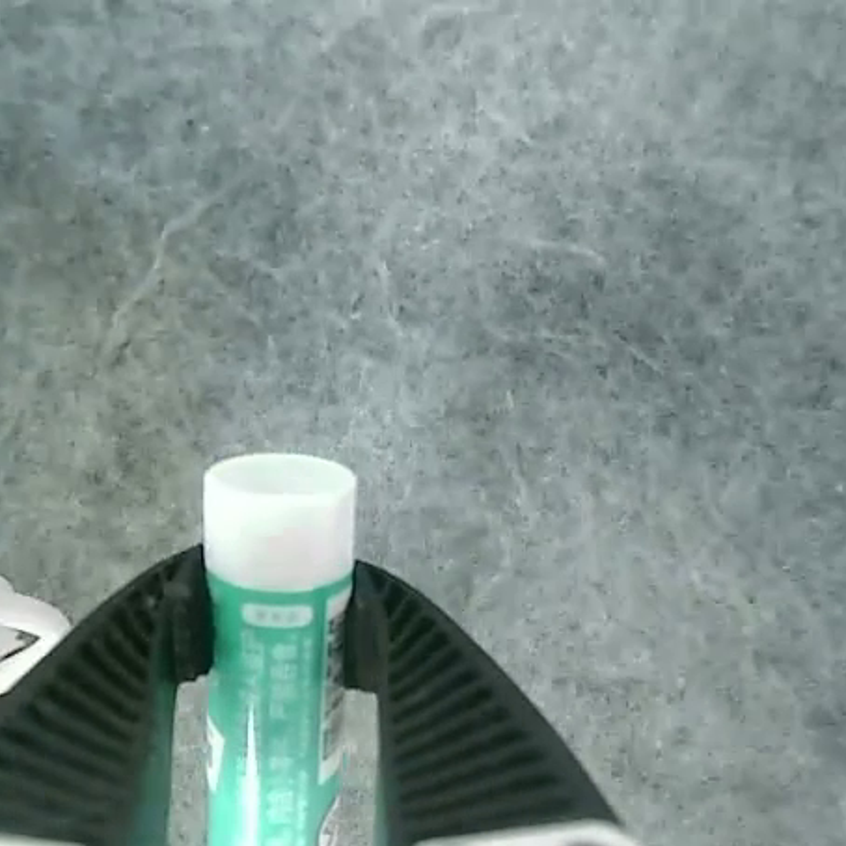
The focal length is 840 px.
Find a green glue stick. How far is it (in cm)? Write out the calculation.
Pixel: (278, 507)
Edge pixels: (209, 674), (341, 674)
Span in pixels = 341 − 209 = 132 px
True span ≈ 1.9 cm
Depth = focal length × true span ÷ span in pixels = 840 × 1.9 ÷ 132 = 12.1 cm
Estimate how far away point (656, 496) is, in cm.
20.3
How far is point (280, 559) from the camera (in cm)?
11.2
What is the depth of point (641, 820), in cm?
21.5
